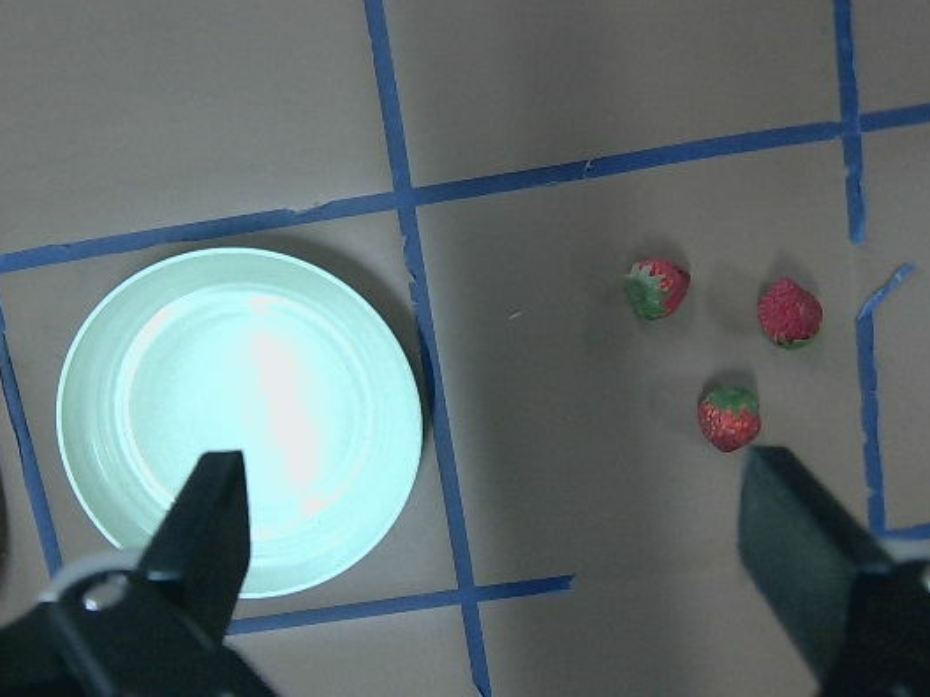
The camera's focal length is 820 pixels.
If the robot shifts sideways to the camera's left, does it go away from or toward the strawberry near (726, 410)? Answer: Away from
If the hand sits mid-frame, which side of it, left or right, has more room to spare because of the strawberry near (726, 410)? Answer: Left
